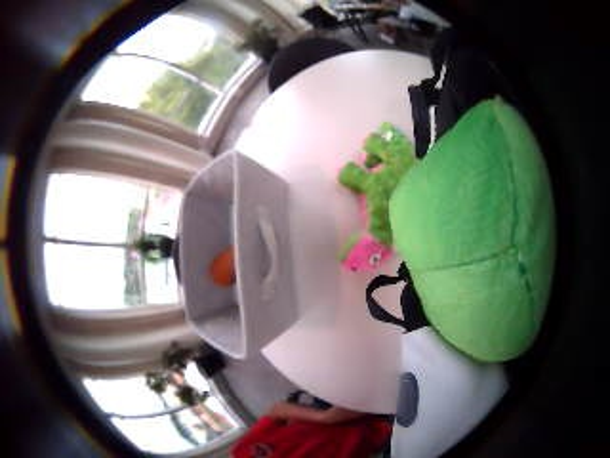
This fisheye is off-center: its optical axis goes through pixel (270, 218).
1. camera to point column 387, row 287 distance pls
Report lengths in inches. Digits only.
7.5
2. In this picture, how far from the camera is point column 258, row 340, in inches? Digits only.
7.6
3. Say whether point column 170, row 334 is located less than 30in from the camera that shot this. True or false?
false
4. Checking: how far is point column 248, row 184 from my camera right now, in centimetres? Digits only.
25.2
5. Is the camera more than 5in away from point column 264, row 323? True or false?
true
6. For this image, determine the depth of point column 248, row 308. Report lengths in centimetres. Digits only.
19.8
